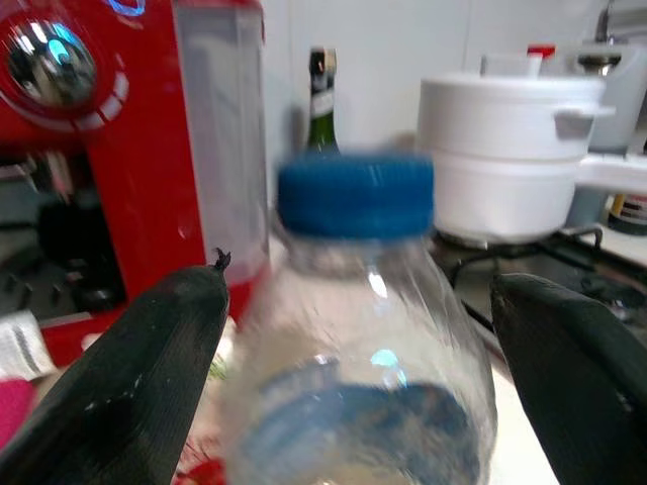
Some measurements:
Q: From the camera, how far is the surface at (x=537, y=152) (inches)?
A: around 15.6 inches
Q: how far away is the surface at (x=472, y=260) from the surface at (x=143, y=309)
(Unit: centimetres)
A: around 44.0 centimetres
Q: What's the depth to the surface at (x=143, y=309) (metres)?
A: around 0.072 metres
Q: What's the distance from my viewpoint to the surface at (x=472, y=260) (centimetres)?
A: around 46.5 centimetres
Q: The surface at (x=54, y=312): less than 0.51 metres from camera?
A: yes
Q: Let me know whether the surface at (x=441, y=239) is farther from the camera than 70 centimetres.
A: no
